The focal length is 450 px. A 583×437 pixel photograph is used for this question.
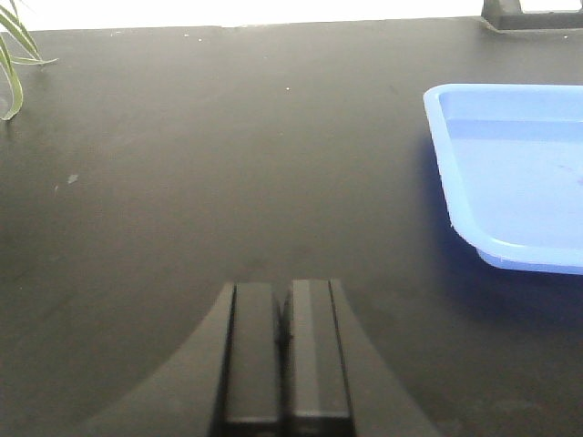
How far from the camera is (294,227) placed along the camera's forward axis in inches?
13.47

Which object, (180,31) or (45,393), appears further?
(180,31)

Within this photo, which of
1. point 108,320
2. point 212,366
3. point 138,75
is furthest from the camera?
point 138,75

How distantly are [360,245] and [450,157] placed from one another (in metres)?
0.10

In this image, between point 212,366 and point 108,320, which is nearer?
point 212,366

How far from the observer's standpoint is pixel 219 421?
0.226 ft

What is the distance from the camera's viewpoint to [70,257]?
32.6 centimetres

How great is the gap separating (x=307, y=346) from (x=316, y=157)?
34.1 cm

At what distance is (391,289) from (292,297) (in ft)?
0.65

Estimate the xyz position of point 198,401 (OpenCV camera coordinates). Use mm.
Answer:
(-13, 31, 70)

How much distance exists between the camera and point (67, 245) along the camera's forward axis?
13.28 inches

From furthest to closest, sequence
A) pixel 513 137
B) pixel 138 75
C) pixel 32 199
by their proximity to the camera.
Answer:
pixel 138 75
pixel 513 137
pixel 32 199

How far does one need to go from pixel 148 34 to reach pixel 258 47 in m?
0.21

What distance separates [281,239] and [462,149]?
200 millimetres

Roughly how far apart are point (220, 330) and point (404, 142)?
1.232ft

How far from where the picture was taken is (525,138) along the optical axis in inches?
16.60

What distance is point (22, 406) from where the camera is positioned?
23.4 cm

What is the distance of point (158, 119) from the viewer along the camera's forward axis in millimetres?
505

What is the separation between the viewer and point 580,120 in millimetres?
441

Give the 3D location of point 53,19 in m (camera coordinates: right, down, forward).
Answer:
(-0.403, -0.320, 0.798)

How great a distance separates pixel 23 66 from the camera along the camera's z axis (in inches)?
26.05

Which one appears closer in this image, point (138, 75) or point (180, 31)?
point (138, 75)

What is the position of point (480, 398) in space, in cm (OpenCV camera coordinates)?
(10.0, 10.0, 22.9)
